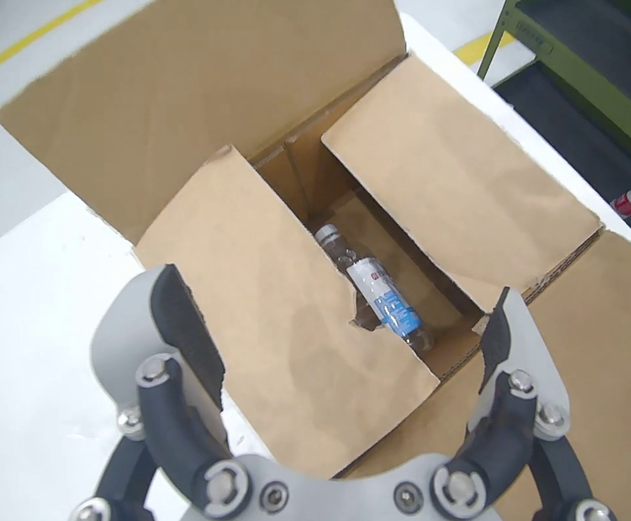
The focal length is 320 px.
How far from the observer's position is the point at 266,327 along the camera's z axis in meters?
0.232

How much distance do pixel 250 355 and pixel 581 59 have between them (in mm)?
910

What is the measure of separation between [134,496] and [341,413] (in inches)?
5.86

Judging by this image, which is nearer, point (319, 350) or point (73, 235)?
point (319, 350)

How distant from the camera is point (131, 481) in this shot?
75 millimetres

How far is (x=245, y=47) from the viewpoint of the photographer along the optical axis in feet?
0.803

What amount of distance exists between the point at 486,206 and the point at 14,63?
2269 mm

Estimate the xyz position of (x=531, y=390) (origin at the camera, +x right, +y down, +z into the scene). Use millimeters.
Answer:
(57, 35, 76)

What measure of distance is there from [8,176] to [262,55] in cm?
167.0

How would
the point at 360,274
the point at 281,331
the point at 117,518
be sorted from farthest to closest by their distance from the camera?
the point at 360,274 → the point at 281,331 → the point at 117,518

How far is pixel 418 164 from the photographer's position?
0.890 ft

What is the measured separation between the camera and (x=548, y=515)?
2.44 inches

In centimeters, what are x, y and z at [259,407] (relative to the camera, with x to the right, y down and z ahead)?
(-3.8, 9.9, 21.1)

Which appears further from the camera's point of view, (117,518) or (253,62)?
(253,62)

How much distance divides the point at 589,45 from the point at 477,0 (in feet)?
3.014

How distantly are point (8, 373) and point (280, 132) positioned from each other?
19.12 inches

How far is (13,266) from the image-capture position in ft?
1.550

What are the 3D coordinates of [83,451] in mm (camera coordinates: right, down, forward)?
(-286, 233, 382)

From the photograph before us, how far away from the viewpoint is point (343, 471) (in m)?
0.198

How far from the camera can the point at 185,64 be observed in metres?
0.235

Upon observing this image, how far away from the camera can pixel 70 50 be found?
1.520 metres

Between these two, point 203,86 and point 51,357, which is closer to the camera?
point 203,86

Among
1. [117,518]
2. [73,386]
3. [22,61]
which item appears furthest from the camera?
[22,61]
